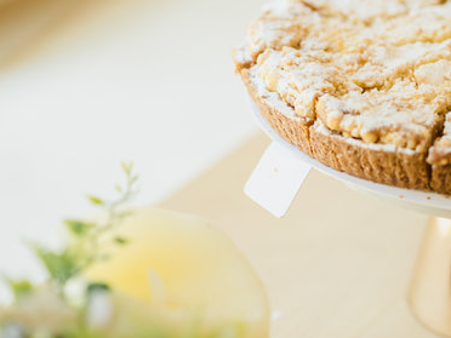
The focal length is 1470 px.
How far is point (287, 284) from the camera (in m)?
0.818
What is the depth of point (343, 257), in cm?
84.4
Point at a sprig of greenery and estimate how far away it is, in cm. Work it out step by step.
Position in the image: (86, 236)
Edge pixels: (18, 296), (137, 175)
Size in the image = sqrt((137 - 18)^2 + (296 - 175)^2) = 170 px
Actual size: about 7.1 cm
Depth = focal length * actual size / size in the image = 1470 * 7.1 / 170 = 61.4 cm
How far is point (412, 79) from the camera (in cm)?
71.7
